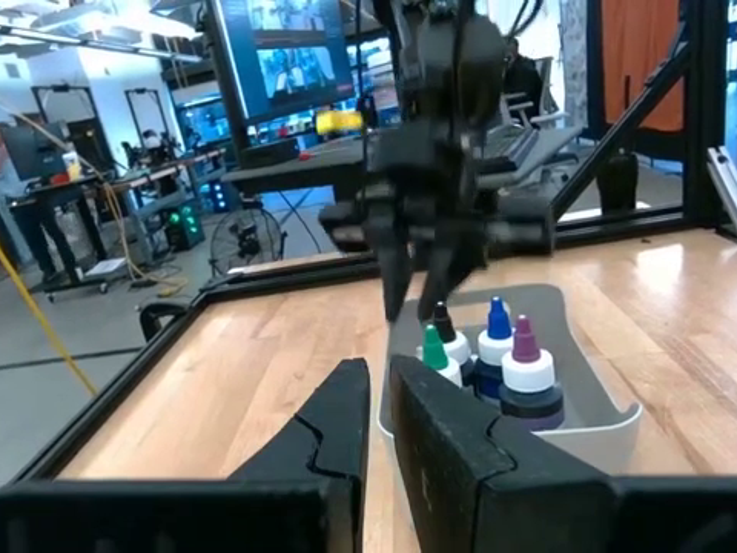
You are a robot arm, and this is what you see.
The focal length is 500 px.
**Which side of the fingers is the grey tray at (594, 437) on, and how far over?**
122 millimetres right

**For the hand to aim right at the grey tray at (594, 437), up or down according to its camera?**
Down

**What depth does the camera see the grey tray at (594, 437) at?**
245 millimetres

